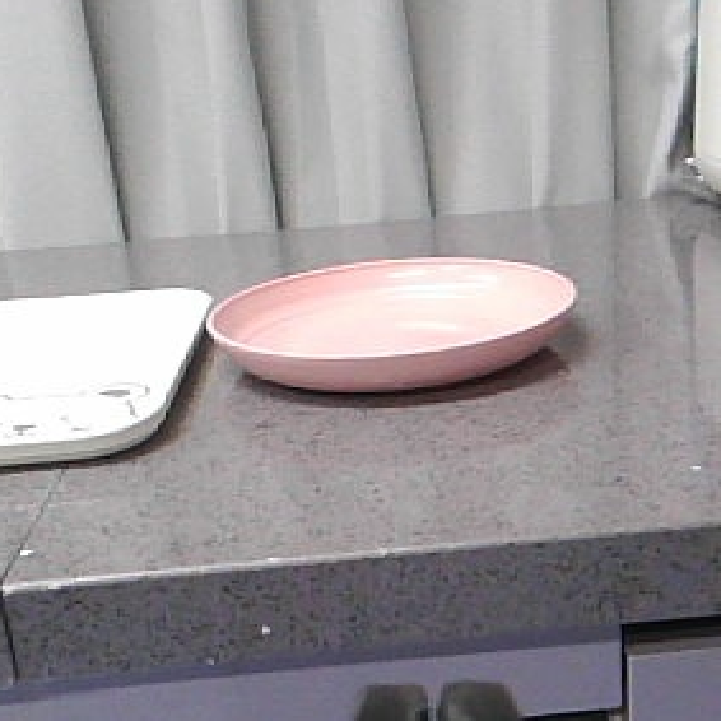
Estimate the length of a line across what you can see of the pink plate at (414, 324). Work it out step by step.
Physical size: about 19.0 cm
Opposite edges: (213, 335), (566, 316)
Size in the image = sqrt((566 - 213)^2 + (335 - 316)^2) = 354 px
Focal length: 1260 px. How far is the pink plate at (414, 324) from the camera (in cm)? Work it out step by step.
Depth = focal length * physical size / size in the image = 1260 * 19.0 / 354 = 67.6 cm
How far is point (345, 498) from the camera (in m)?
0.508
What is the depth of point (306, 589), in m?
0.463
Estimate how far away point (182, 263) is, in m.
0.958
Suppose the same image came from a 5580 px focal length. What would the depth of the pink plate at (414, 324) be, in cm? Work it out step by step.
Depth = focal length * physical size / size in the image = 5580 * 19.0 / 354 = 299.5 cm
